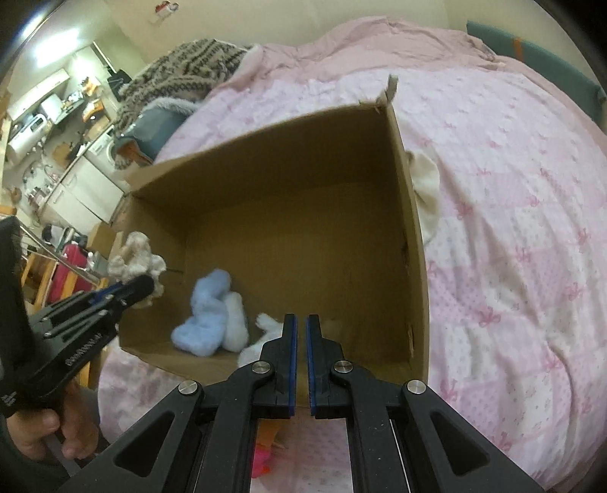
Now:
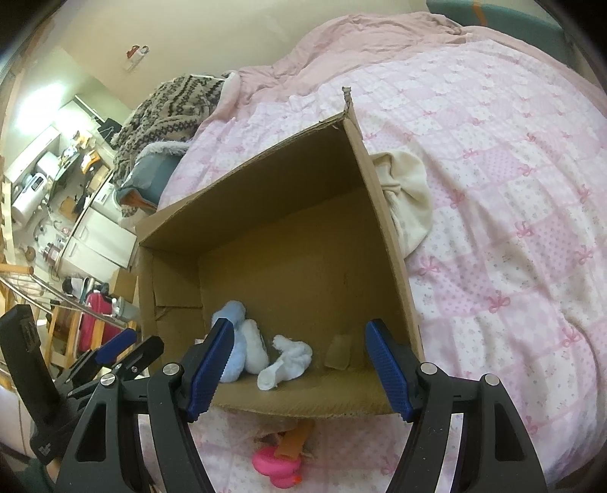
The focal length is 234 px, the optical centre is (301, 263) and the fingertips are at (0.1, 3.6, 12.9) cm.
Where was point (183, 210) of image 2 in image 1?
[182, 166]
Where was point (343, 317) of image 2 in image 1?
[335, 305]
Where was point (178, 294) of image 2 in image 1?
[161, 253]
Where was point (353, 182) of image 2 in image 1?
[375, 171]
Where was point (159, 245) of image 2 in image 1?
[152, 198]
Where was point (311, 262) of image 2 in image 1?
[311, 244]
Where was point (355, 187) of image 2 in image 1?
[375, 176]
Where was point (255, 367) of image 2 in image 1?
[233, 343]
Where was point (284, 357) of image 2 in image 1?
[268, 337]
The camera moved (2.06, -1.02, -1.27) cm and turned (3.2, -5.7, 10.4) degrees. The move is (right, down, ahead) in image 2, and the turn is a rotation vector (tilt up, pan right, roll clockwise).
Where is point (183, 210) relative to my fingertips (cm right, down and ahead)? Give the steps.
Same point in image 1: (182, 166)
Lens distortion: too large to triangulate
Depth by eye ≈ 20.9 cm
Right of the camera ≈ -11.8 cm
Down from the camera ≈ -5.3 cm
From the fingertips = (right, down, depth) - fingertips = (-11.8, -5.3, 20.9) - (0.1, 3.6, 12.9) = (-11.9, -8.9, 8.0) cm
Between the fingers? no
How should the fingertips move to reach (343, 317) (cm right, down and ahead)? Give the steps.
Same point in image 1: (335, 305)
Lens distortion: small
Without the rotation = (335, 305) rotated by (-3.2, 5.7, -10.4) degrees = (368, 310)
Parallax in x = 368 - 343 = 25 px
Pixels from centre = 368 - 301 = 67 px
Depth = (focal length × move right - pixels from centre × move ahead) / parallax = (234 × 2.06 - 67 × (-1.27)) / 25 = (482.04 - (-85.09)) / 25 = 567.13 / 25 = 22.7 cm
Right of the camera ≈ 4.2 cm
Down from the camera ≈ 5.5 cm
From the fingertips = (right, down, depth) - fingertips = (4.2, 5.5, 22.7) - (0.1, 3.6, 12.9) = (4.1, 1.9, 9.8) cm
Between the fingers? no
